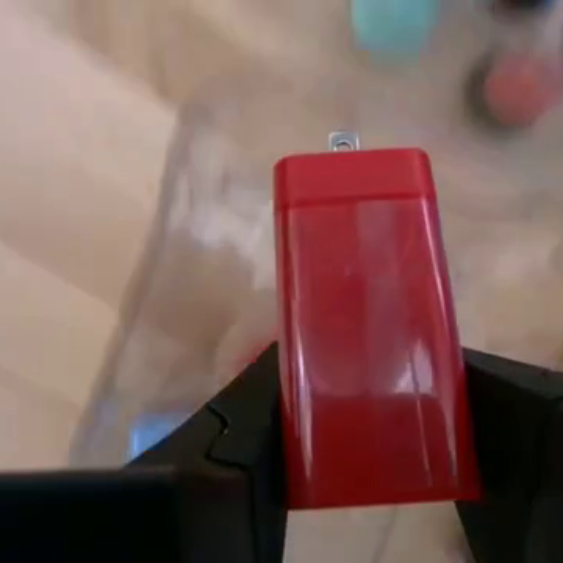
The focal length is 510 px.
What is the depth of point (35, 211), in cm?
22.9
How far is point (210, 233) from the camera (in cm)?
25.0
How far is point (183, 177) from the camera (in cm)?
24.6
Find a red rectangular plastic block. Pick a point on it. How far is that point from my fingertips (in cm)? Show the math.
Where the fingertips would meet: at (366, 366), depth ≈ 10.9 cm
Red rectangular plastic block: at (379, 451), depth ≈ 7.6 cm
Forward = object depth - fingertip depth = 7.6 - 10.9 = -3.3 cm
Right of the fingertips ≈ -0.1 cm
Down from the fingertips ≈ 0.7 cm
Total distance = √(forward² + right² + down²) = √((-3.3)² + (-0.1)² + 0.7²) = 3.4 cm
